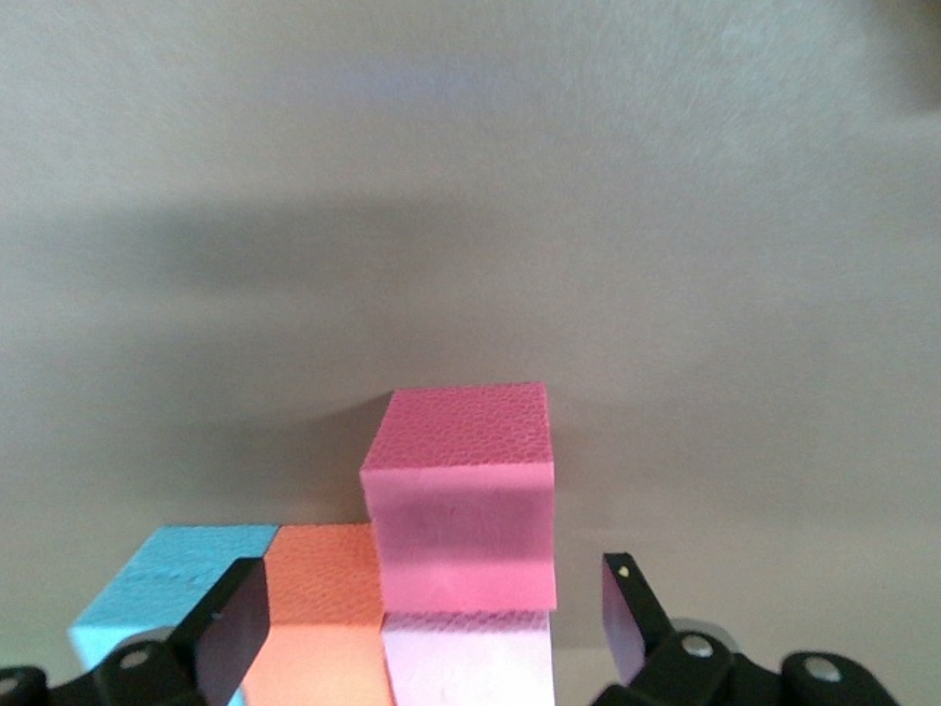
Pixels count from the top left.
Query: Compare the depth of the orange block @ <321, 658> and the pink block @ <456, 477>; which is closer to the camera? Tell me briefly.
Result: The pink block, it seems.
Query: the pink block @ <456, 477>, width
In centimeters, please. Tell me briefly.
Result: Maybe 5.8 cm.
